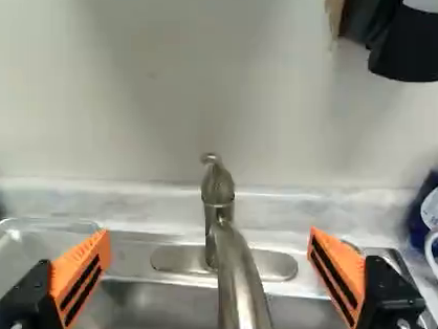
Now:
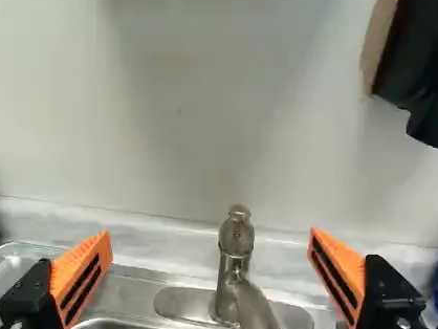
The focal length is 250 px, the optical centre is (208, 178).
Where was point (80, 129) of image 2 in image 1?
[60, 99]
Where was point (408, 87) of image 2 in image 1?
[366, 24]
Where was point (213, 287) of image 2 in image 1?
[202, 242]
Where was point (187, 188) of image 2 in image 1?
[171, 150]
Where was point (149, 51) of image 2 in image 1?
[117, 11]
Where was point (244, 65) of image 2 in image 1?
[212, 17]
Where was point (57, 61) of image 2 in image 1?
[28, 30]
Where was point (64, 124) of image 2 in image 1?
[44, 95]
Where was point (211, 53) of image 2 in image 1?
[178, 8]
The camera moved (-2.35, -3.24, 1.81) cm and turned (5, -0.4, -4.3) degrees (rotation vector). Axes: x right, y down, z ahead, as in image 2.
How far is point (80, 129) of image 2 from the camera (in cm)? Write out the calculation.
Match in image 1: (60, 99)
Lens distortion: small
Corrected for the turn = (60, 99) rotated by (-5, 0.4, 4.3) degrees = (71, 112)
Disparity in y = 112 - 129 = -17 px
Pixels from centre = 112 - 178 = -66 px
Depth = (focal length * move down - pixels from centre * move ahead) / disparity = (250 * (-3.24) - (-66) * 1.81) / (-17) = (-810 - (-119.46)) / (-17) = -690.54 / (-17) = 40.6 cm
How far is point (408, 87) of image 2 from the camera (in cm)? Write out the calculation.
Match in image 1: (366, 24)
Lens distortion: small
Corrected for the turn = (366, 24) rotated by (-5, 0.4, 4.3) degrees = (371, 64)
Disparity in x = 371 - 408 = -37 px
Pixels from centre = 371 - 208 = 163 px
Depth = (focal length * move right - pixels from centre * move ahead) / disparity = (250 * (-2.35) - 163 * 1.81) / (-37) = (-587.5 - 295.03) / (-37) = -882.53 / (-37) = 23.9 cm
